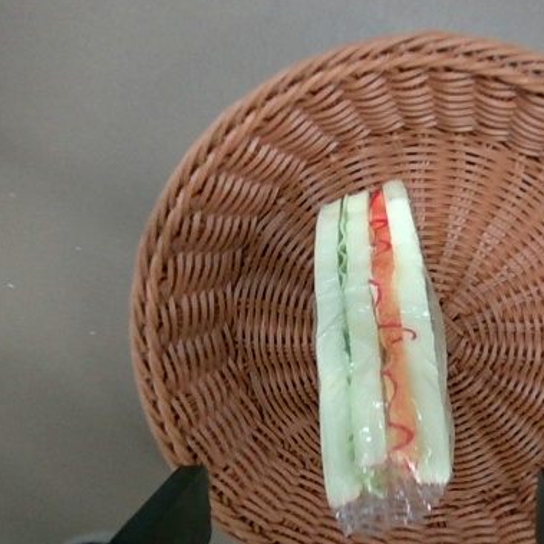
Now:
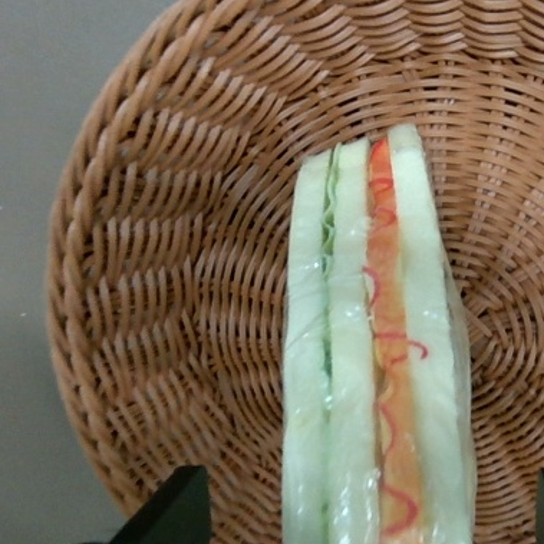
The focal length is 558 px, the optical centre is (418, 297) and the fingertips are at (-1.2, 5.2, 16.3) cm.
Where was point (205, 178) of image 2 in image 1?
[245, 222]
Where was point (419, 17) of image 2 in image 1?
[403, 106]
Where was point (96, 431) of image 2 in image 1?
[164, 414]
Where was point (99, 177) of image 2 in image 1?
[176, 222]
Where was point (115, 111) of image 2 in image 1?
[190, 175]
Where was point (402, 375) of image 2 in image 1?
[399, 350]
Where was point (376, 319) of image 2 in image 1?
[380, 315]
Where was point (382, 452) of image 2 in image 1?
[388, 401]
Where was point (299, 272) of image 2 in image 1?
[323, 284]
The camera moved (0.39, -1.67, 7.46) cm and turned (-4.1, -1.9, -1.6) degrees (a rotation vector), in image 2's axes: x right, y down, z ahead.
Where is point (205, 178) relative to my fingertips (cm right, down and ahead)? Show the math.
In image 1: (245, 222)
Lens distortion: small
Without the rotation = (245, 222) rotated by (4.1, 1.9, 1.6) degrees = (266, 177)
Disparity in x = 266 − 205 = 61 px
Pixels from centre = 266 − 418 = -152 px
Depth = (focal length × move right − pixels from centre × move ahead) ÷ disparity = (558 × 0.39 − (-152) × 7.46) ÷ 61 = (217.62 − (-1133.92)) ÷ 61 = 1351.54 ÷ 61 = 22.2 cm
Right of the camera = (x − centre x) × depth ÷ focal length = (205 − 418) × 22.2 ÷ 558 = -8.5 cm
Down from the camera = (y − centre y) × depth ÷ focal length = (178 − 297) × 22.2 ÷ 558 = -4.7 cm
Offset = (right, down, depth) − fingertips = (-8.5, -4.7, 22.2) − (-1.2, 5.2, 16.3) = (-7.3, -9.9, 5.9) cm
Between the fingers? no
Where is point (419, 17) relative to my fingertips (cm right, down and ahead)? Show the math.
In image 1: (403, 106)
Lens distortion: small
Without the rotation = (403, 106) rotated by (4.1, 1.9, 1.6) degrees = (427, 60)
Disparity in y = 60 − 17 = 43 px
Pixels from centre = 60 − 297 = -237 px
Depth = (focal length × move down − pixels from centre × move ahead) ÷ disparity = (558 × (-1.67) − (-237) × 7.46) ÷ 43 = (-931.86 − (-1768.02)) ÷ 43 = 836.16 ÷ 43 = 19.4 cm
Right of the camera = (x − centre x) × depth ÷ focal length = (419 − 418) × 19.4 ÷ 558 = 0.0 cm
Down from the camera = (y − centre y) × depth ÷ focal length = (17 − 297) × 19.4 ÷ 558 = -9.7 cm
Offset = (right, down, depth) − fingertips = (0.0, -9.7, 19.4) − (-1.2, 5.2, 16.3) = (1.2, -14.9, 3.1) cm
Between the fingers? no
